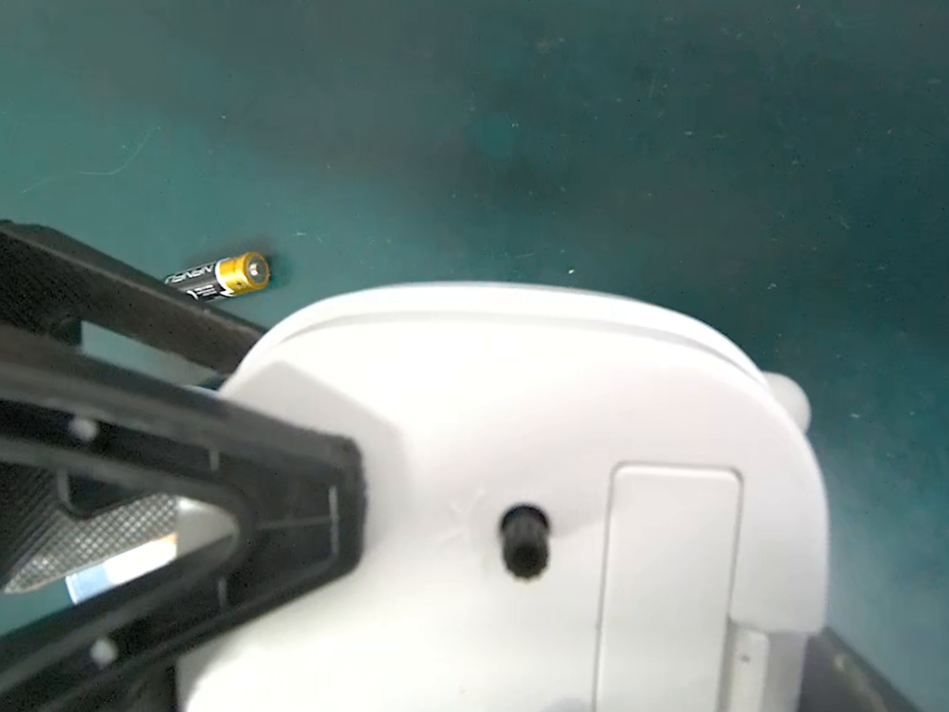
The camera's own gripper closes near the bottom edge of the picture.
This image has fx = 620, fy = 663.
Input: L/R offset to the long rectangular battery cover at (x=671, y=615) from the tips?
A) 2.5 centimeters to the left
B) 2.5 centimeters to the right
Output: B) 2.5 centimeters to the right
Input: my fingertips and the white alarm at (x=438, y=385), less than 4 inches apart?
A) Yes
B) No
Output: A) Yes
